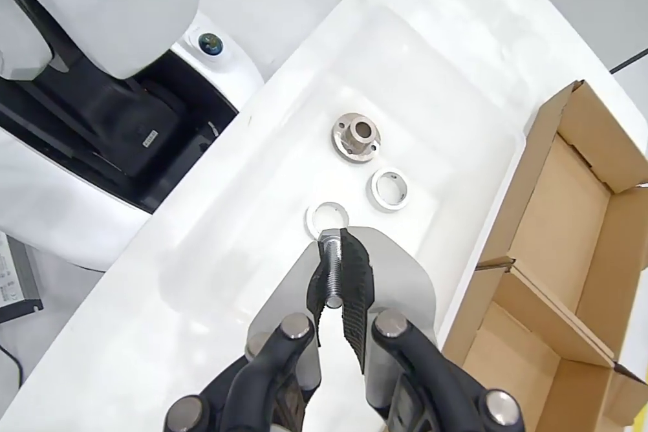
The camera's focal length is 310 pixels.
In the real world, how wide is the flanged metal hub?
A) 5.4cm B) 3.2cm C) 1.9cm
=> A
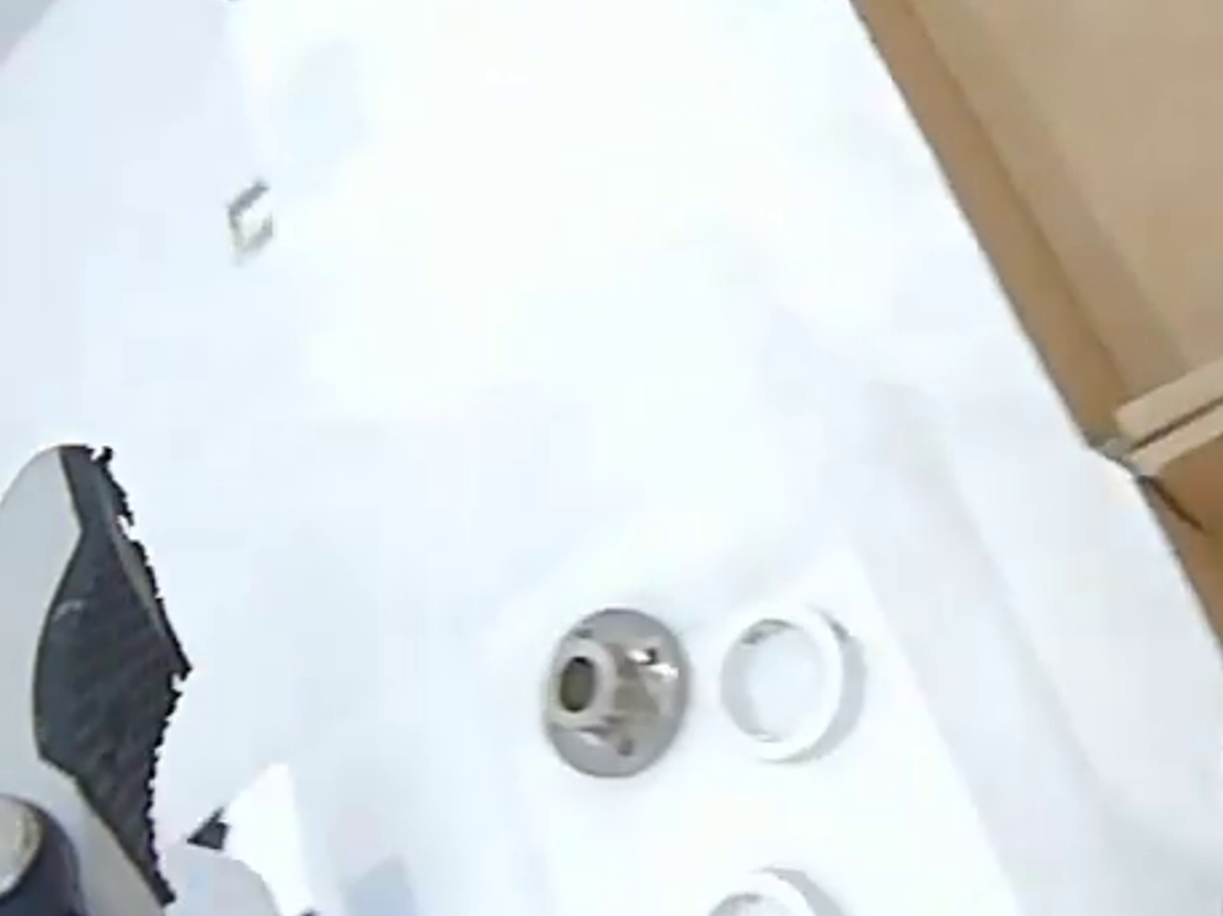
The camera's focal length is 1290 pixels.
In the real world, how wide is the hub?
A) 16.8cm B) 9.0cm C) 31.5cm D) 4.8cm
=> D
